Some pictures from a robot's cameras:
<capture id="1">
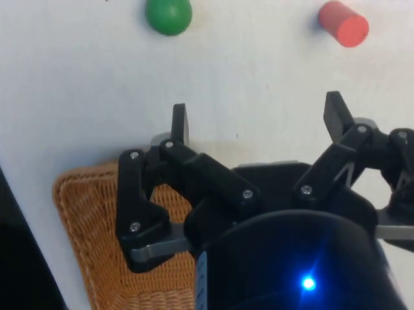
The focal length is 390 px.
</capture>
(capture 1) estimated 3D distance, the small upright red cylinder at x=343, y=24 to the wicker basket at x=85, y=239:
14.7 inches
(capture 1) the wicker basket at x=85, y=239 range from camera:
19.2 inches
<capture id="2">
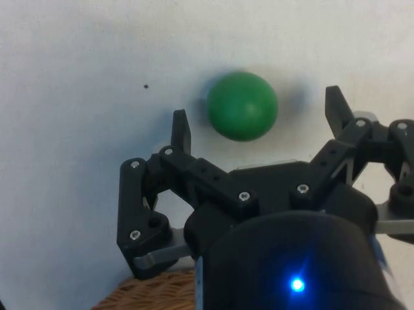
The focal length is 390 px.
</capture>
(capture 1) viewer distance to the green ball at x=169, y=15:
14.0 inches
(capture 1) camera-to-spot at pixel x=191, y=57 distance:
16.4 inches
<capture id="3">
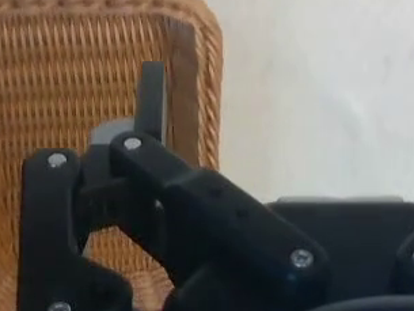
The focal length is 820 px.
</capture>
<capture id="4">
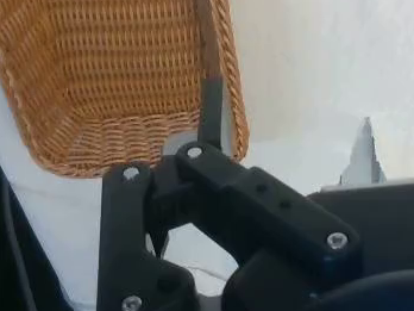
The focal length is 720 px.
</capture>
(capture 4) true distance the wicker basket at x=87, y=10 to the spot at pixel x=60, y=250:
13.8 inches
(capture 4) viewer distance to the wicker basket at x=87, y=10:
23.7 inches
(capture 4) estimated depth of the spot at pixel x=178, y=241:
32.9 inches
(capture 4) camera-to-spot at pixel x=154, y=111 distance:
26.6 inches
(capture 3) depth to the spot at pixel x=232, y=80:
22.5 inches
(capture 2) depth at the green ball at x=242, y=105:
8.9 inches
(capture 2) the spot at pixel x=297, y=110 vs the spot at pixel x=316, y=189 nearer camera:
The spot at pixel x=316, y=189
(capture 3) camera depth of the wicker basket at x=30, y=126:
22.4 inches
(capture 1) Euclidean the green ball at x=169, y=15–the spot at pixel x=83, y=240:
11.3 inches
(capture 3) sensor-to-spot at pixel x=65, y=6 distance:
18.2 inches
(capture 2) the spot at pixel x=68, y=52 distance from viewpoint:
9.5 inches
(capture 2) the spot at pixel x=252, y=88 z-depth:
9.0 inches
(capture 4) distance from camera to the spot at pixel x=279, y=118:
27.2 inches
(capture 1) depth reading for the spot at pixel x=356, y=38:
14.0 inches
